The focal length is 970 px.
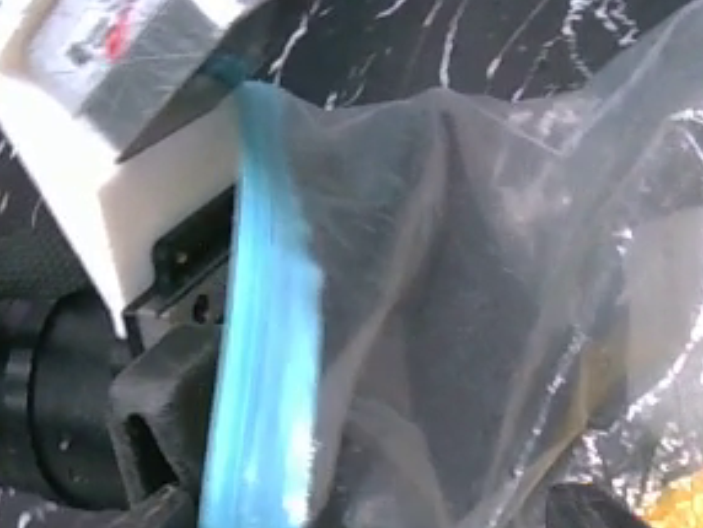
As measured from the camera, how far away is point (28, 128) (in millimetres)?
165

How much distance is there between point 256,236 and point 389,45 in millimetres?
200

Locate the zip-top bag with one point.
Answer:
(460, 286)

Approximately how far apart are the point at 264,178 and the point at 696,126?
0.461ft

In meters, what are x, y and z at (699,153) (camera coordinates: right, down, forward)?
(0.093, -0.030, 0.258)

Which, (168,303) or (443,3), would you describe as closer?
(168,303)

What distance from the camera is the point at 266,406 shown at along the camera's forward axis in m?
0.136

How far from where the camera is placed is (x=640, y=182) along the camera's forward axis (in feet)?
0.873

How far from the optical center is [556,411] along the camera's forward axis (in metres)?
0.234

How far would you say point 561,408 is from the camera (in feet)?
0.770

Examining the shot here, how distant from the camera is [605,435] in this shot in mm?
234

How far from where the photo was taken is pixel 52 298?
21.9 cm

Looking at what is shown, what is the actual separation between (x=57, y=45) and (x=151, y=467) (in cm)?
6.7

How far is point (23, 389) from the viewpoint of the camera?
0.210 m

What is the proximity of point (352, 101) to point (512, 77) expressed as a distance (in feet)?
0.204

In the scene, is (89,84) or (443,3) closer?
(89,84)

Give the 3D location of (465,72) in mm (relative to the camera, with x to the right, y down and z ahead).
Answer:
(37, -60, 317)

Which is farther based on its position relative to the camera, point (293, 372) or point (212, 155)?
point (212, 155)
